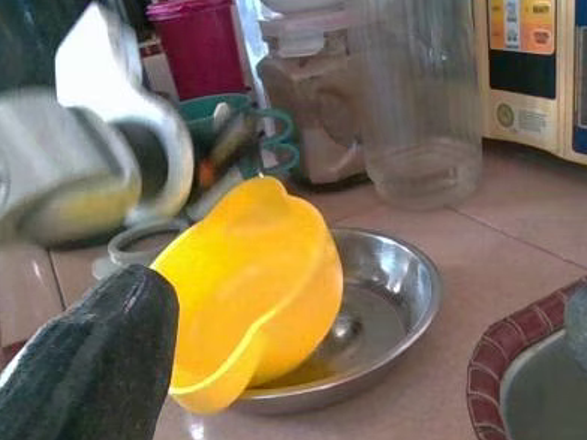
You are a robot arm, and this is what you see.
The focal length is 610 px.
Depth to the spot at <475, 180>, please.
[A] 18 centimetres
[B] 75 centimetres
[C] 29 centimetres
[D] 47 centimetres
[D] 47 centimetres
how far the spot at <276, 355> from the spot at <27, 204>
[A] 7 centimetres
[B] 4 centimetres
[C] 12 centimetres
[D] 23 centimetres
[C] 12 centimetres
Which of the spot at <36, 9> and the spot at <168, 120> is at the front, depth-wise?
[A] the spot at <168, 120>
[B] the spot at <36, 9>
[A] the spot at <168, 120>
